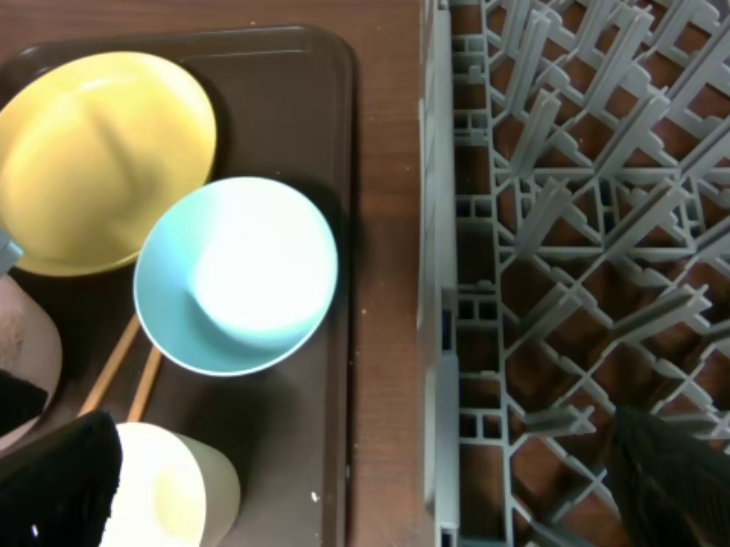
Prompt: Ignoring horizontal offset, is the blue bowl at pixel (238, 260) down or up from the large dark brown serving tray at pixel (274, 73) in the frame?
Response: down

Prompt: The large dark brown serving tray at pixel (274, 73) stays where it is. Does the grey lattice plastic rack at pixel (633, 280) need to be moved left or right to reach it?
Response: left

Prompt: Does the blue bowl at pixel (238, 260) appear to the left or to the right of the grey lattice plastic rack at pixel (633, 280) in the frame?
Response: left

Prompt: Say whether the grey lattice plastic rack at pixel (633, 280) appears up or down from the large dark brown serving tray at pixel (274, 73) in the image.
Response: down

